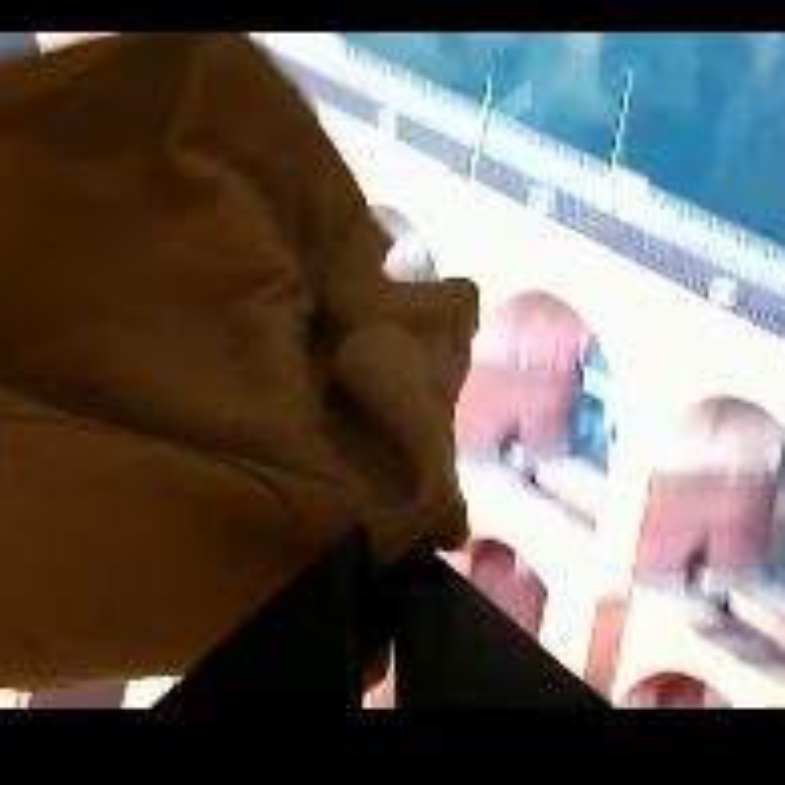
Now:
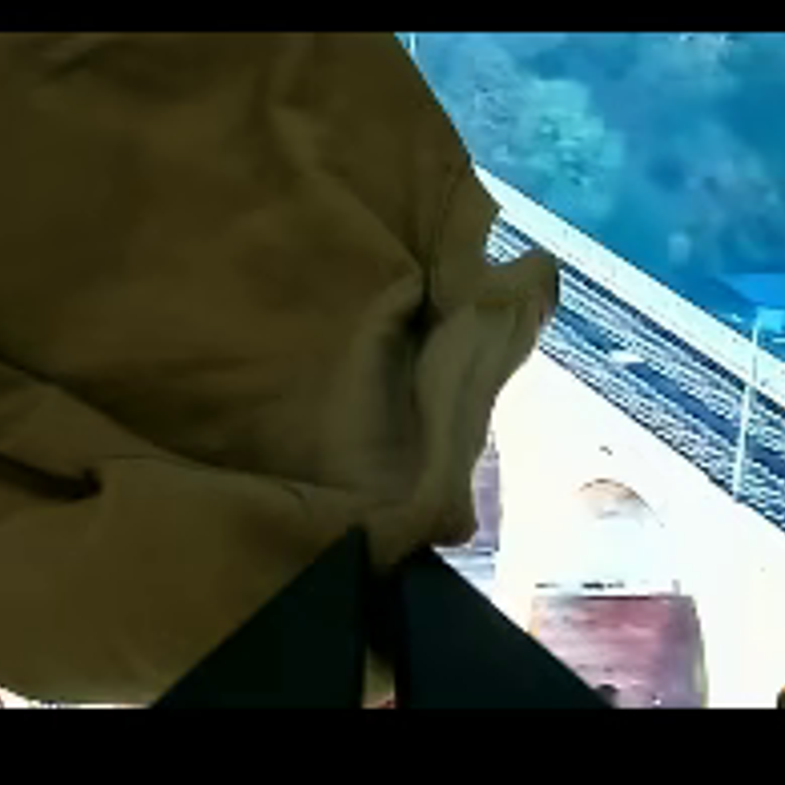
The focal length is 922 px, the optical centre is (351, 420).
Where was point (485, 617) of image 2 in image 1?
on the gripper
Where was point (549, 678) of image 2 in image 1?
on the gripper
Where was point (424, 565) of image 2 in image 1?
on the gripper
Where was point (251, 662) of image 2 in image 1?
on the gripper
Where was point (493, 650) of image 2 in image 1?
on the gripper
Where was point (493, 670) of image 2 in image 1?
on the gripper
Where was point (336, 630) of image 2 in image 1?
on the gripper
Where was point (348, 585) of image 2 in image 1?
on the gripper
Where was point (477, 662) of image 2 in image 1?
on the gripper
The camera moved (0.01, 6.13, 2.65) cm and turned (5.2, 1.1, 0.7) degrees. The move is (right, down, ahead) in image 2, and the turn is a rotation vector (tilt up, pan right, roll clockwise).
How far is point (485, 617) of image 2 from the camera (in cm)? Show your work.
In image 1: it moves with the camera, so can't triangulate
Estimated depth ≈ 12.1 cm
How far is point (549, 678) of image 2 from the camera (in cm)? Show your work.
In image 1: it moves with the camera, so can't triangulate
Estimated depth ≈ 10.6 cm
